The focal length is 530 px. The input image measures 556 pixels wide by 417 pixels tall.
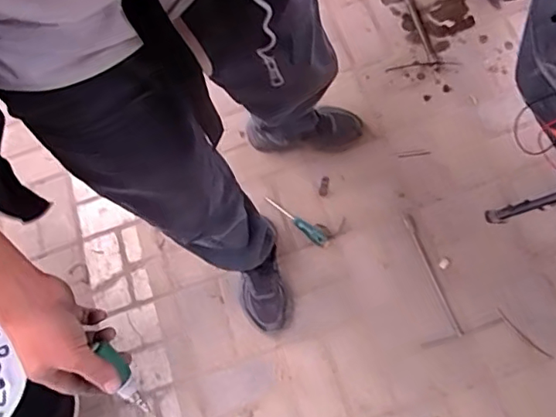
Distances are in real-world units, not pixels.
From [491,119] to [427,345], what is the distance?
0.543 meters

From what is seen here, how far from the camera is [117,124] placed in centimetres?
57.4

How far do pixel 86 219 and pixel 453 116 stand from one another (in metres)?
0.945

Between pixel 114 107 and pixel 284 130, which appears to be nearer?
pixel 114 107

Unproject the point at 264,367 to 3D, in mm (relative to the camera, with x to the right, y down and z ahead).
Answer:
(-29, 352, 1174)

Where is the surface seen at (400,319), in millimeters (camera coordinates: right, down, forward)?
(265, 238, 1145)

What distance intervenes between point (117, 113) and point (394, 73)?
932mm

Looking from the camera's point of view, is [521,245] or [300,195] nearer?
[521,245]

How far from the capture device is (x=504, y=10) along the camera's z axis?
133.8cm

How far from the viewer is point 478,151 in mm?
1236

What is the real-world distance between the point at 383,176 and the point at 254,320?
0.450m

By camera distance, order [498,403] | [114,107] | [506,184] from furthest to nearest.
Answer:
[506,184], [498,403], [114,107]

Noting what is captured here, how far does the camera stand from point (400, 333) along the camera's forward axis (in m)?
1.140

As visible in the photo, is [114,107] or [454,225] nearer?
[114,107]

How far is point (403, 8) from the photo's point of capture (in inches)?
54.58

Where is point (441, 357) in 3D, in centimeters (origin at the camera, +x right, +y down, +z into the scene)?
(34.4, 31.3, 111.6)

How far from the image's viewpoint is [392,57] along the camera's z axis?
4.452 feet

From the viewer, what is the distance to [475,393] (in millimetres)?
1090

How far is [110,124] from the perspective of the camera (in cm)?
57.5

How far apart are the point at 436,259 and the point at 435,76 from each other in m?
0.458

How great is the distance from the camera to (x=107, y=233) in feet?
4.408

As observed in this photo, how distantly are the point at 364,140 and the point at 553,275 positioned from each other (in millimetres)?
511

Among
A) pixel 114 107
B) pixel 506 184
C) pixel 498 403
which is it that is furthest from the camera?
pixel 506 184
